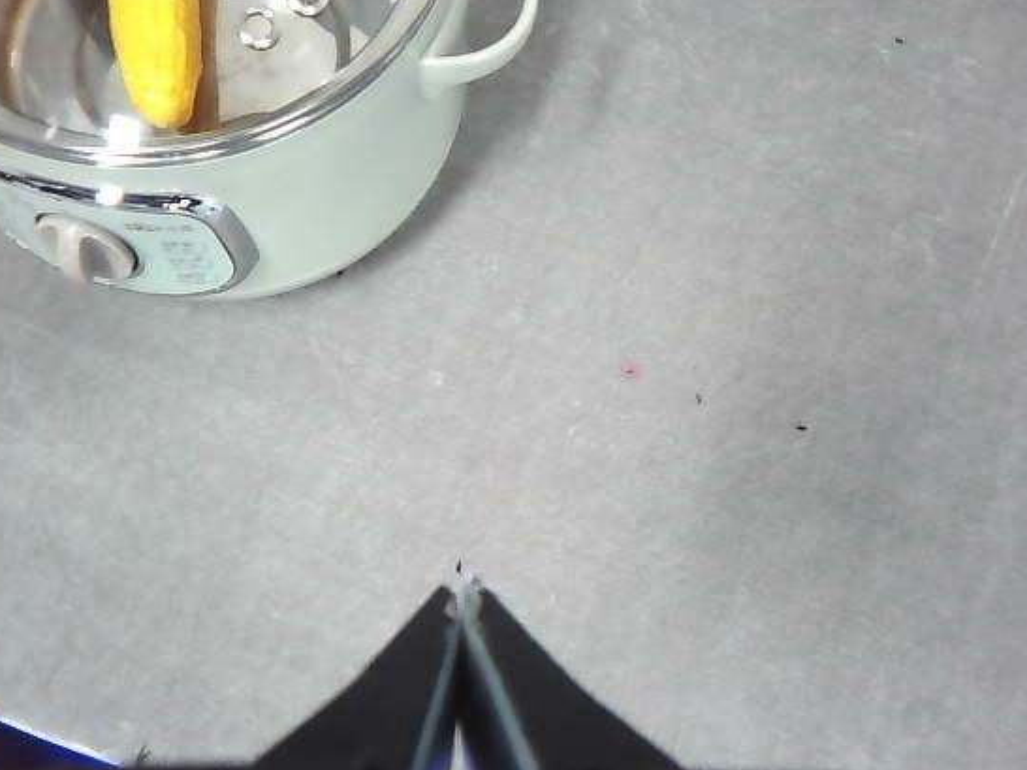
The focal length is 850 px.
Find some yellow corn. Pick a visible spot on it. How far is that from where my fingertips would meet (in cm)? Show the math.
Where the fingertips would meet: pixel (469, 605), depth ≈ 13.4 cm
Yellow corn: pixel (157, 25), depth ≈ 37.5 cm
Ahead = object depth - fingertip depth = 37.5 - 13.4 = 24.1 cm
Right of the fingertips ≈ -13.8 cm
Down from the fingertips ≈ -20.9 cm
Straight-line distance = sqrt(ahead^2 + right^2 + down^2) = sqrt(24.1^2 + (-13.8)^2 + (-20.9)^2) = 34.8 cm
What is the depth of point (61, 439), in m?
0.417
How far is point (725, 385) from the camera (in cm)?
43.4
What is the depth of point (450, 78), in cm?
34.6
